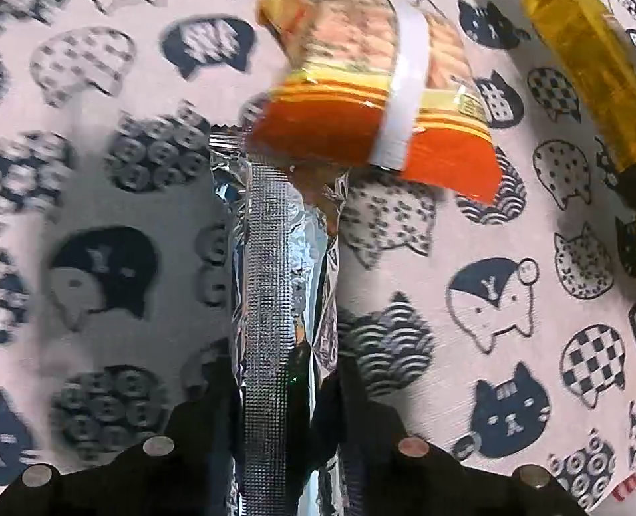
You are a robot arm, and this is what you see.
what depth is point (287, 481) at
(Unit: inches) 3.7 in
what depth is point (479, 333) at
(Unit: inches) 5.3 in
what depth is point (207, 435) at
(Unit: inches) 3.2 in
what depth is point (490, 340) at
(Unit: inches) 5.3 in
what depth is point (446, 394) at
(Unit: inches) 5.0 in
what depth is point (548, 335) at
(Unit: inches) 5.4 in
